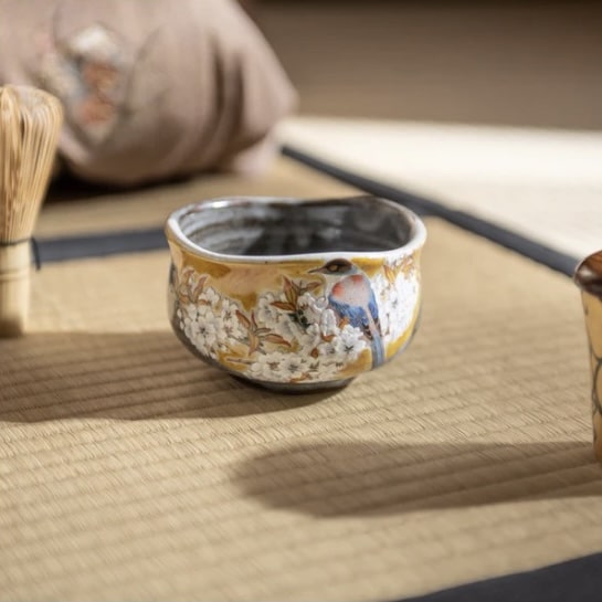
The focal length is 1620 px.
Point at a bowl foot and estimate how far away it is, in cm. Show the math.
Pixel: (297, 386)
Edges: (234, 377), (346, 386)
Size in the image = √((346 − 234)² + (386 − 377)²) = 112 px
Actual size ≈ 5.3 cm
Depth = focal length × actual size / size in the image = 1620 × 5.3 / 112 = 76.7 cm
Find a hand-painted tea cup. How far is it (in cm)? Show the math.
Pixel: (294, 285)
Edges: (170, 285), (420, 287)
Size in the image = √((420 − 170)² + (287 − 285)²) = 250 px
Actual size ≈ 11.5 cm
Depth = focal length × actual size / size in the image = 1620 × 11.5 / 250 = 74.5 cm
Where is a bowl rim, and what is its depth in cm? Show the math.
Pixel: (229, 201)
Edges: (165, 228), (425, 232)
Size in the image = √((425 − 165)² + (232 − 228)²) = 260 px
Actual size ≈ 12.3 cm
Depth = focal length × actual size / size in the image = 1620 × 12.3 / 260 = 76.6 cm
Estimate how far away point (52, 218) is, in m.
1.064
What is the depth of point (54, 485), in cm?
69.8
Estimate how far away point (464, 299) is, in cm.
92.0
